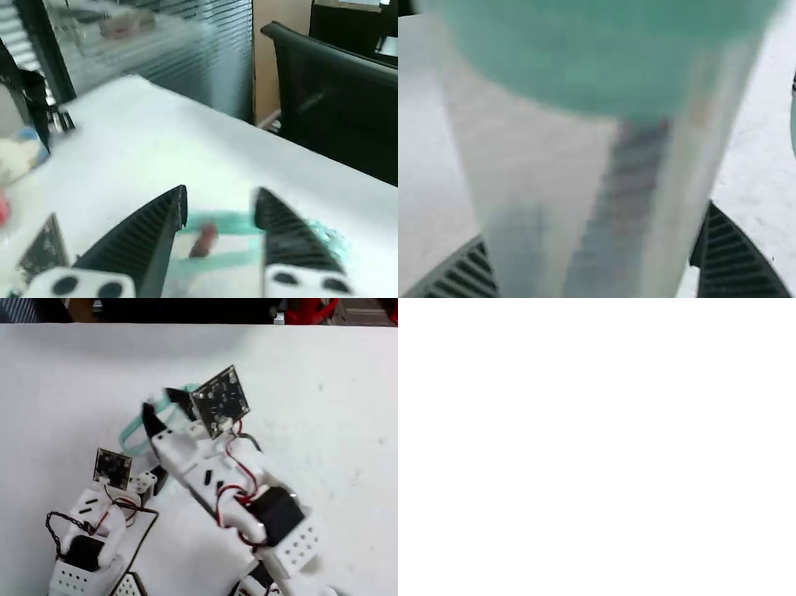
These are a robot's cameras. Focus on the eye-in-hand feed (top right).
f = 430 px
- viewer distance to the spot at (778,145): 29.9 centimetres
- front-most of the spot at (424,264), the spot at (746,171): the spot at (424,264)
- depth to the spot at (444,141): 29.2 centimetres
- closest to lens, the spot at (411,83) or the spot at (420,203): the spot at (420,203)
- Euclidean distance the spot at (780,121) to the spot at (746,171): 5.6 centimetres
- line length the spot at (420,203) to the spot at (444,141): 5.1 centimetres
- estimated depth of the spot at (780,121): 31.4 centimetres
